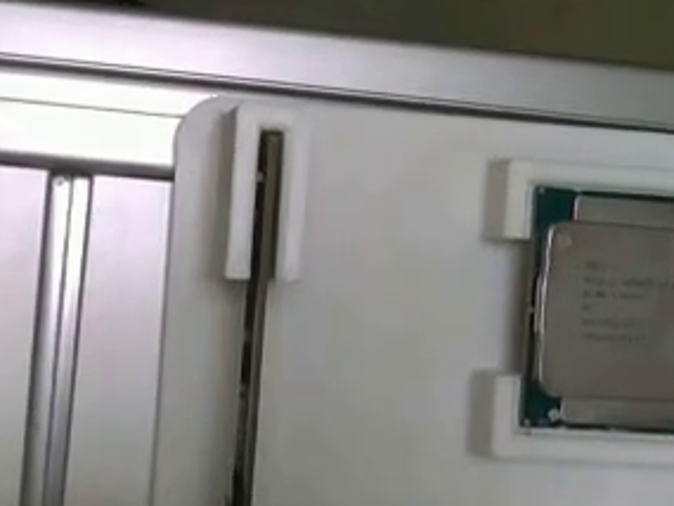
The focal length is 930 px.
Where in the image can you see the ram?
[247, 370]

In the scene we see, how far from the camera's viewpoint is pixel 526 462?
8.72 inches

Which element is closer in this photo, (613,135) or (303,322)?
(303,322)

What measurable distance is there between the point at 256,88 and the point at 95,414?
8.3 cm

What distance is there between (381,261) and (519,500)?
0.063 metres

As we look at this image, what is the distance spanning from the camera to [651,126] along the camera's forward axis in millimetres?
238

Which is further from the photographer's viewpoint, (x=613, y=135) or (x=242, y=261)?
(x=613, y=135)

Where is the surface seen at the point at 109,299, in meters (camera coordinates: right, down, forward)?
(-0.051, 0.010, 0.206)

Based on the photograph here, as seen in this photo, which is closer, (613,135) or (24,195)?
(24,195)

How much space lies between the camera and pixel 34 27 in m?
0.202

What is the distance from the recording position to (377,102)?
22.2cm

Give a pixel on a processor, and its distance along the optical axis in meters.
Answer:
(632, 315), 0.214 meters

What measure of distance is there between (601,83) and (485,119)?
32mm

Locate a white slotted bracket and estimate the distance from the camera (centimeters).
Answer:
(292, 225), 18.6 centimeters

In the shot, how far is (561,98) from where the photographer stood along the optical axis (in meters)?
0.232

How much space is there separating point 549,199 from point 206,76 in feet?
0.263

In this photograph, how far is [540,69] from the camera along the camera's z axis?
0.231 m

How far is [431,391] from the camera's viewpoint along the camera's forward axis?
0.711 feet

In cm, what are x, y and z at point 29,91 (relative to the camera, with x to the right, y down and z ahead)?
(-6.9, -3.7, 20.3)

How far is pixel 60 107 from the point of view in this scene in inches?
8.00

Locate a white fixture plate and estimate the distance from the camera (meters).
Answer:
(389,490), 0.214 meters
